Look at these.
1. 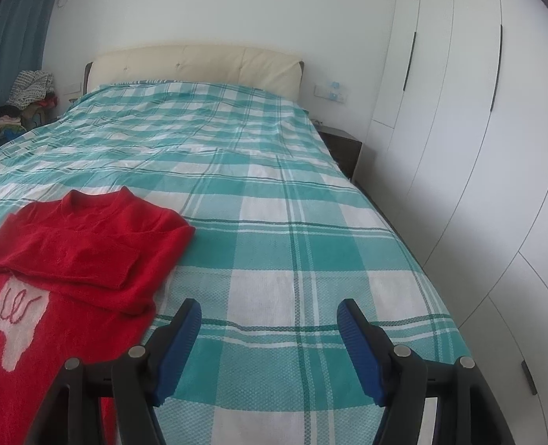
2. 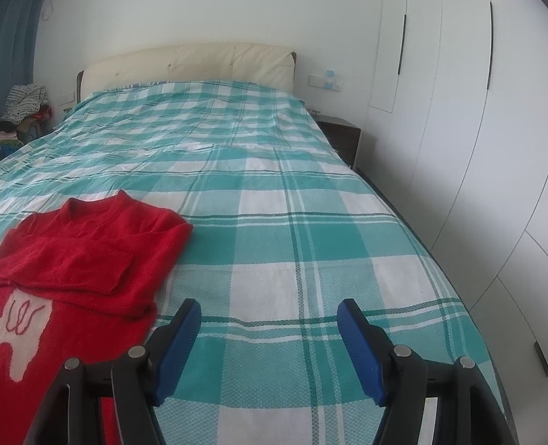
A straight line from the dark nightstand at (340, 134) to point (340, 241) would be one hundred thirty-five centimetres long.
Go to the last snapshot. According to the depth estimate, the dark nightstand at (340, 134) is one hundred forty-eight centimetres from the camera.
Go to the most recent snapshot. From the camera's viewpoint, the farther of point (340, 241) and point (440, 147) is point (440, 147).
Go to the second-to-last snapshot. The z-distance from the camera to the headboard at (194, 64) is one hundred thirty centimetres.
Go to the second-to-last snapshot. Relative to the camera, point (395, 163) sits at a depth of one hundred forty-one centimetres.
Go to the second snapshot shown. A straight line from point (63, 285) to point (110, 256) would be eight centimetres long.
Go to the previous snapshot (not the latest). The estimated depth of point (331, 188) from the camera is fifty-two centimetres.
